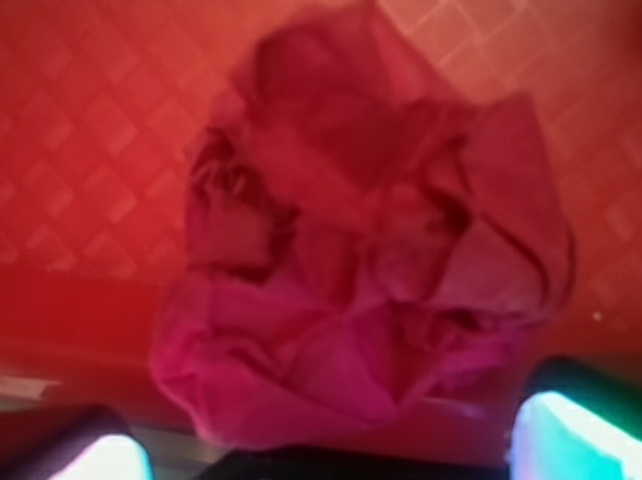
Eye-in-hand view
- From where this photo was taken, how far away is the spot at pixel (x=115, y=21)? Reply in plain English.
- Looking through the camera, the spot at pixel (x=115, y=21) is about 0.091 meters away.
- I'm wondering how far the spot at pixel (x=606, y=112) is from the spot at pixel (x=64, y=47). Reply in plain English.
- Measured point to point, the spot at pixel (x=64, y=47) and the spot at pixel (x=606, y=112) are 0.100 meters apart.
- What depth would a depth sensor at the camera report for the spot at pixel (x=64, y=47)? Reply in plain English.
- The distance between the lens and the spot at pixel (x=64, y=47) is 0.092 meters.
